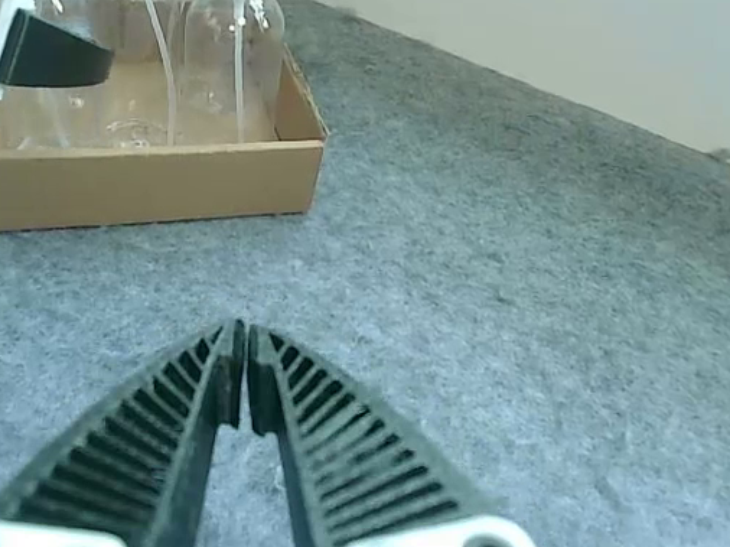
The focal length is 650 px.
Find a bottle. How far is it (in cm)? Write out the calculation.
Location: (235, 19)
Edges: (192, 1), (279, 6)
Size in the image = sqrt((279 - 192)^2 + (6 - 1)^2) = 87 px
True size: about 3.5 cm
Distance from the camera = focal length * true size / size in the image = 650 * 3.5 / 87 = 26.1 cm
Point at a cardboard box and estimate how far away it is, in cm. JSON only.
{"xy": [65, 188], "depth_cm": 26.8}
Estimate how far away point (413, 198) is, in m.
0.335
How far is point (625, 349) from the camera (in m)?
0.275
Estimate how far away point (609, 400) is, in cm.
25.4
